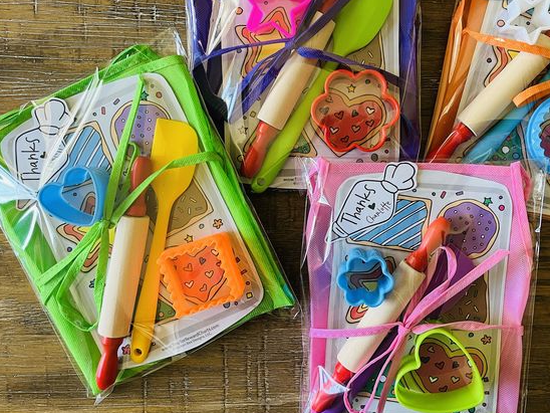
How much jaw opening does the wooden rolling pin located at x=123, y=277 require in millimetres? 27 mm
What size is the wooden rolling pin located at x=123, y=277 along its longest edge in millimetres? 191 mm
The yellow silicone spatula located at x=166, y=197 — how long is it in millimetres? 200 mm
